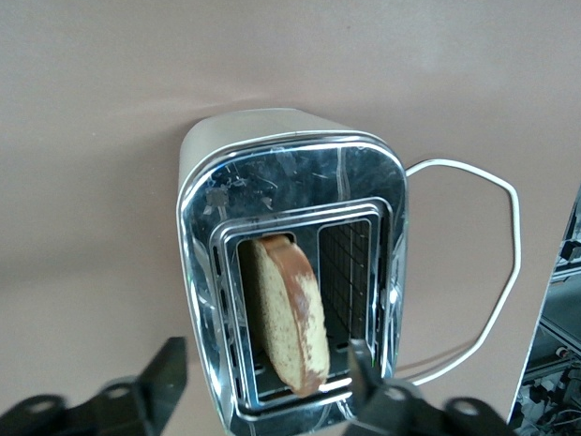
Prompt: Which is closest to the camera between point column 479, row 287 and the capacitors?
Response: not in this picture

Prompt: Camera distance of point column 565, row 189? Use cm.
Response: 52.6

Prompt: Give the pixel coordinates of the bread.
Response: column 290, row 315

